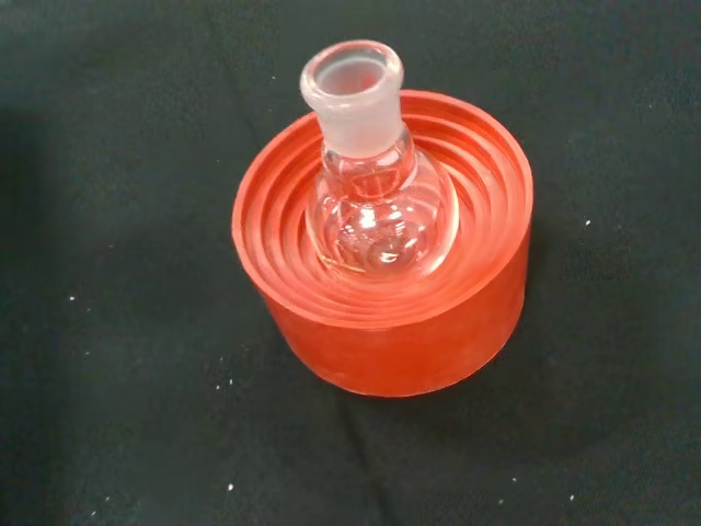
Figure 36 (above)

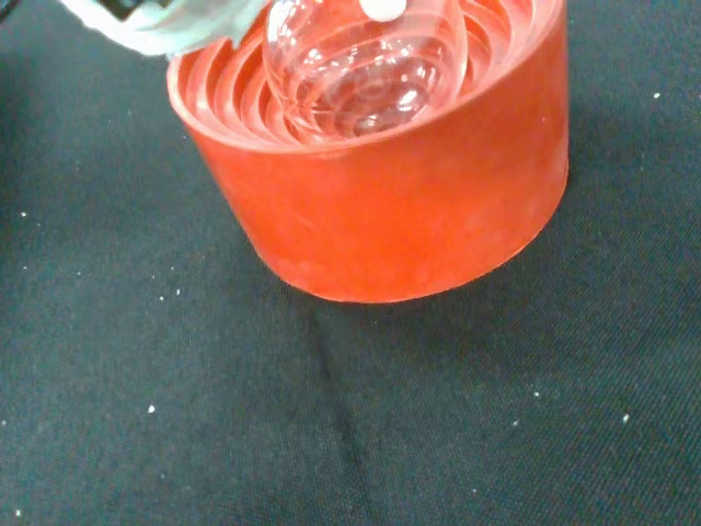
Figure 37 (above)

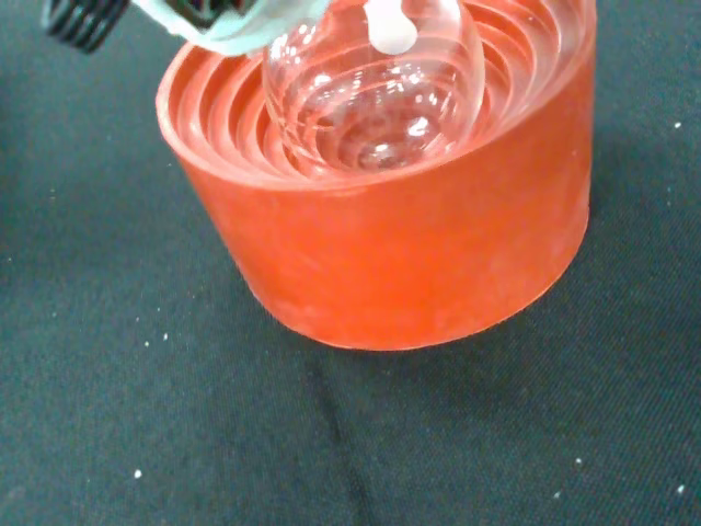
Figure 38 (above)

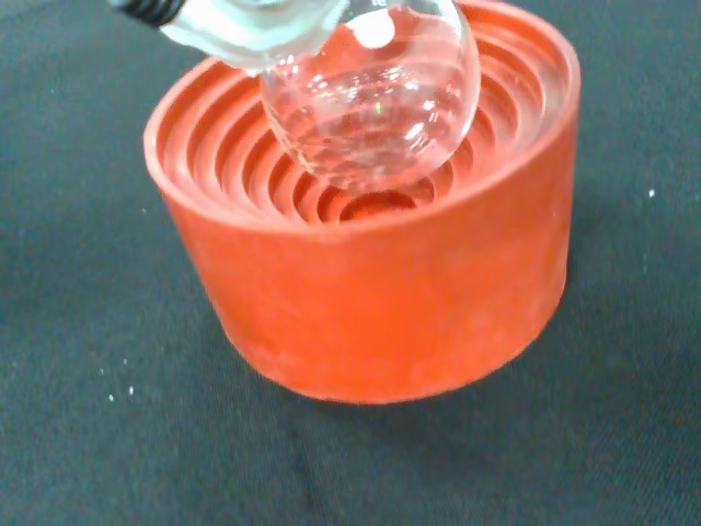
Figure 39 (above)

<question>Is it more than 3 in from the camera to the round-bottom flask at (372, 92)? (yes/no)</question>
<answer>Yes</answer>
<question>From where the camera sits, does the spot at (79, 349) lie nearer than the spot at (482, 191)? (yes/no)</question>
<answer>No</answer>
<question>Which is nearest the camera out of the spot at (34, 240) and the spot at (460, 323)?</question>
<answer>The spot at (460, 323)</answer>
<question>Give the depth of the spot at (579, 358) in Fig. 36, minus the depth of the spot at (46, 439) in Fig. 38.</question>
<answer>2.5 in</answer>
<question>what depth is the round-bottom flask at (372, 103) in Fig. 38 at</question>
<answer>5.8 in</answer>
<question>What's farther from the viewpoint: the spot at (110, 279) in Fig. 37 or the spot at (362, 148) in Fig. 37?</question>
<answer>The spot at (110, 279) in Fig. 37</answer>
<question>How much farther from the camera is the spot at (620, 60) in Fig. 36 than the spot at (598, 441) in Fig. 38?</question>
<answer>6.6 in</answer>
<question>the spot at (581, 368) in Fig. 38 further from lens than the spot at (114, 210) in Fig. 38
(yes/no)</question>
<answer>No</answer>
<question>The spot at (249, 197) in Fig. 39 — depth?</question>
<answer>6.1 in</answer>
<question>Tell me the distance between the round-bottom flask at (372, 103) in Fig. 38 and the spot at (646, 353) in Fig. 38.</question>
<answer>3.0 in</answer>
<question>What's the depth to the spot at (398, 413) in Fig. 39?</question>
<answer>5.7 in</answer>
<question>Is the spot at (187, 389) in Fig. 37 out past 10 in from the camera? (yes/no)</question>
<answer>No</answer>
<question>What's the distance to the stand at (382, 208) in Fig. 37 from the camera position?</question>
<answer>5.5 in</answer>
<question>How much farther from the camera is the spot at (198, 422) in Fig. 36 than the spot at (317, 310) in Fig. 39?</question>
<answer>4.0 in</answer>
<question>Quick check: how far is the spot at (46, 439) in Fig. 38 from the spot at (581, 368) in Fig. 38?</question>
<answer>4.7 in</answer>
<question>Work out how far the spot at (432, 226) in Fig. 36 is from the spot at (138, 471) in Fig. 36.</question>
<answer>5.0 in</answer>
